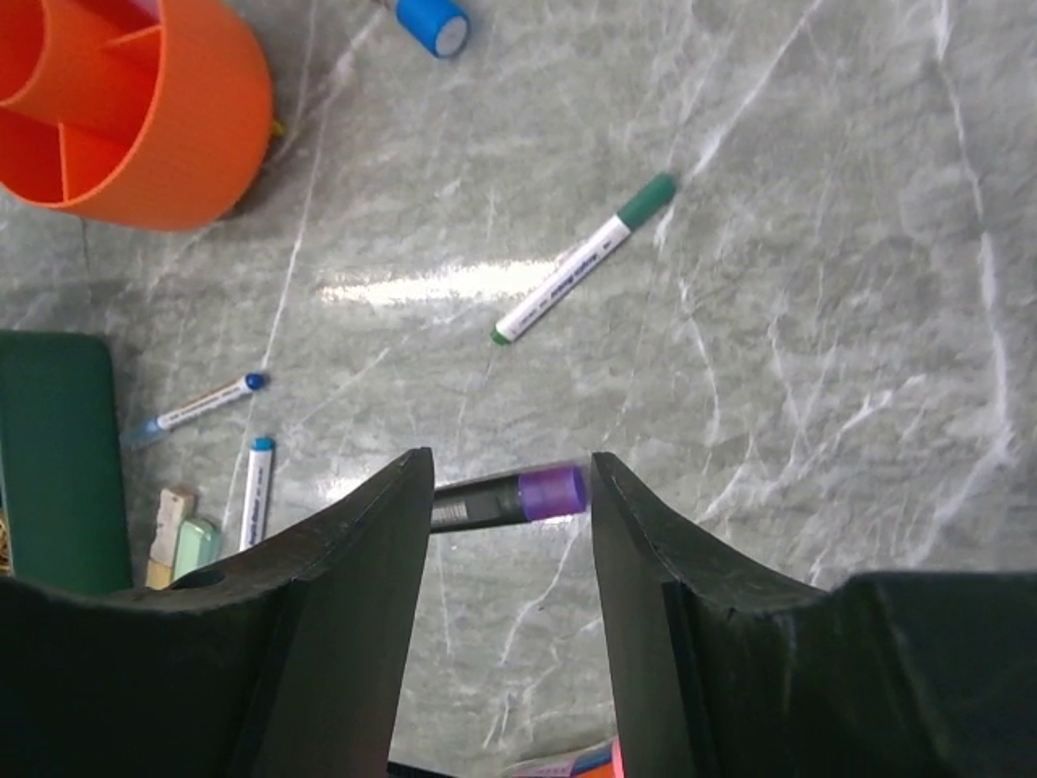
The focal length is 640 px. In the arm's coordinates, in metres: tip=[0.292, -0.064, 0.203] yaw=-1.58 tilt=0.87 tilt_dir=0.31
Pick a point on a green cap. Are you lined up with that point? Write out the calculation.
Green cap: pixel (645, 203)
Where the gripper would land if lowered straight down: (655, 397)
Gap right in the image ≈ -0.003 m
Gap up in the image ≈ 0.097 m
Image right, in the arm's axes = (cos(yaw), sin(yaw)) = (cos(-1.58), sin(-1.58)) = (-0.009, -1.000)
Image up, in the arm's axes = (-sin(yaw), cos(yaw)) = (1.000, -0.009)
Move = gap right × image right + gap up × image up = -0.003 × (-0.009, -1.000) + 0.097 × (1.000, -0.009) = (0.097, 0.002) m
Goal = tip + move = (0.292, -0.064) + (0.097, 0.002) = (0.389, -0.062) m
Distance to move = √(0.097² + 0.002²) = 0.097 m
Lined up (within 0.02 m)? 0.097 ≥ 0.02, so no
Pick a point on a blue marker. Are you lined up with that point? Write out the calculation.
Blue marker: pixel (156, 428)
Where the gripper would land if lowered straight down: (655, 397)
Gap right in the image ≈ -0.342 m
Gap up in the image ≈ -0.029 m
Image right, in the arm's axes = (cos(yaw), sin(yaw)) = (cos(-1.58), sin(-1.58)) = (-0.009, -1.000)
Image up, in the arm's axes = (-sin(yaw), cos(yaw)) = (1.000, -0.009)
Move = gap right × image right + gap up × image up = -0.342 × (-0.009, -1.000) + (-0.029) × (1.000, -0.009) = (-0.026, 0.342) m
Goal = tip + move = (0.292, -0.064) + (-0.026, 0.342) = (0.266, 0.278) m
Distance to move = √((-0.026)² + 0.342²) = 0.343 m
Lined up (within 0.02 m)? 0.343 ≥ 0.02, so no
